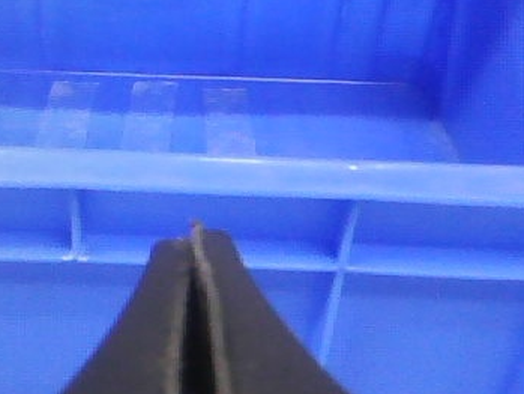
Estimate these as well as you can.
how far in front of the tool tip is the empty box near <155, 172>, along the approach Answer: roughly 5.1 centimetres
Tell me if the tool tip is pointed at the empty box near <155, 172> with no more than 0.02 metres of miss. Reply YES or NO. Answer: YES
